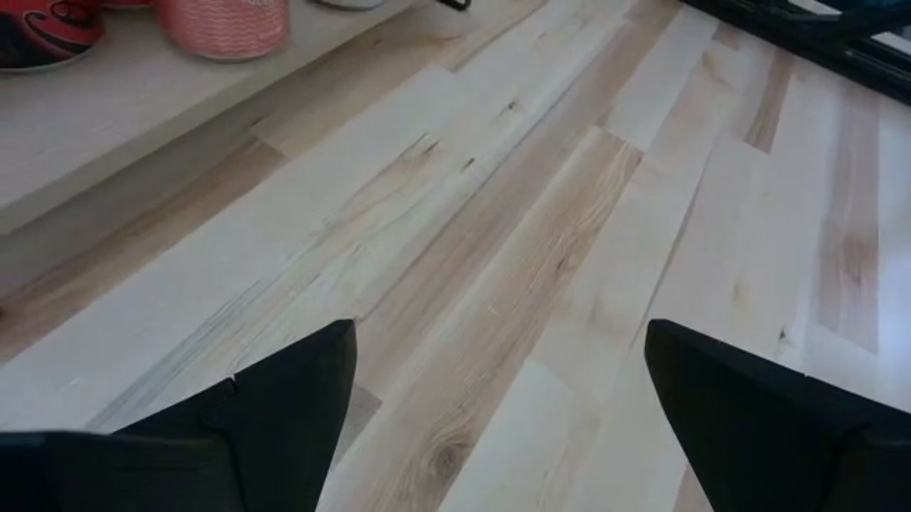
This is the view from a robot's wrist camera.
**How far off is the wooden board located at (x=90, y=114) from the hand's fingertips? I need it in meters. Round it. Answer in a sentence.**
The Euclidean distance from the gripper fingertips to the wooden board located at (x=90, y=114) is 0.21 m.

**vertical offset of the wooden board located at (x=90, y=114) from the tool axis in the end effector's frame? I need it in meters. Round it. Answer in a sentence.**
The up/down move of the end effector in its own frame that lines it up with the wooden board located at (x=90, y=114) is 0.05 m up.

